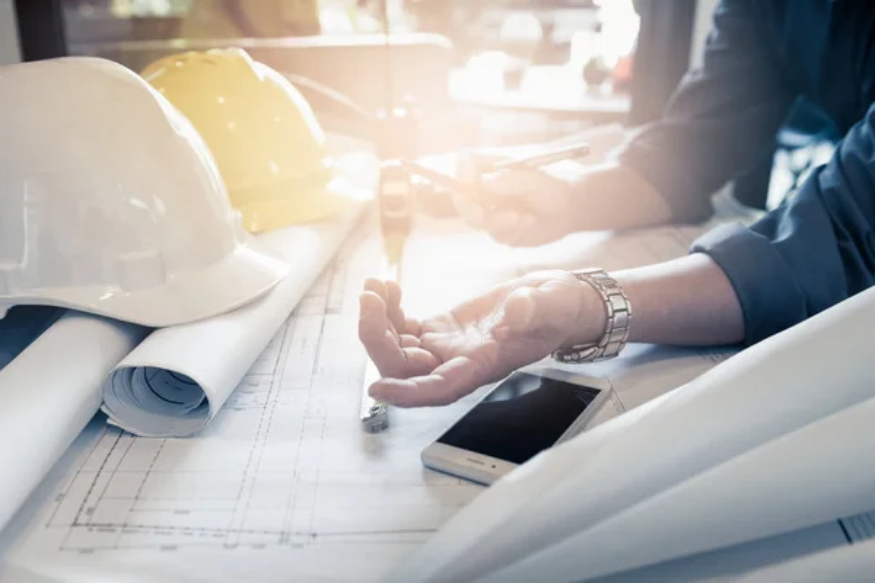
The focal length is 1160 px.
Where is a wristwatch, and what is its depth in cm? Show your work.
Position in the image: (611, 321)
Edge pixels: (589, 362), (613, 279)
Span in pixels = √((613 − 589)² + (362 − 279)²) = 86 px
Physical span ≈ 6.9 cm
Distance from the camera = focal length × physical span / span in pixels = 1160 × 6.9 / 86 = 93.1 cm
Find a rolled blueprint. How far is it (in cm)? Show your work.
Position in the image: (215, 344)
Edge pixels: (124, 429), (360, 210)
Span in pixels = √((360 − 124)² + (429 − 210)²) = 322 px
Physical span ≈ 24.1 cm
Distance from the camera = focal length × physical span / span in pixels = 1160 × 24.1 / 322 = 86.8 cm
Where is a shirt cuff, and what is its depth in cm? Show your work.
Position in the image: (754, 279)
Edge pixels: (721, 225), (786, 327)
Span in pixels = √((786 − 721)² + (327 − 225)²) = 121 px
Physical span ≈ 10.0 cm
Distance from the camera = focal length × physical span / span in pixels = 1160 × 10.0 / 121 = 95.9 cm
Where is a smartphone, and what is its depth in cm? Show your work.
Position in the image: (516, 423)
Edge pixels: (426, 467), (605, 381)
Span in pixels = √((605 − 426)² + (467 − 381)²) = 199 px
Physical span ≈ 14.2 cm
Distance from the camera = focal length × physical span / span in pixels = 1160 × 14.2 / 199 = 82.8 cm
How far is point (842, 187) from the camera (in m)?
0.987
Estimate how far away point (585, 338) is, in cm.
91.6
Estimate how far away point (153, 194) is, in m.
0.925
